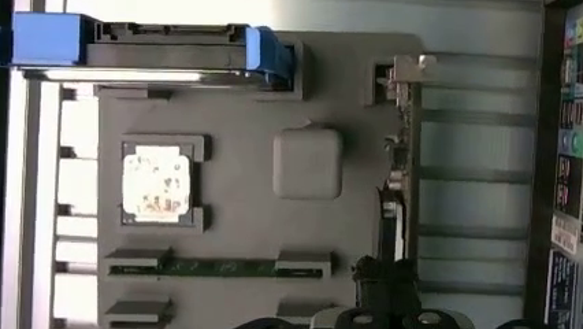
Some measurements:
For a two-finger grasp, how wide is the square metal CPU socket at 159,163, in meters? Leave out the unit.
0.049
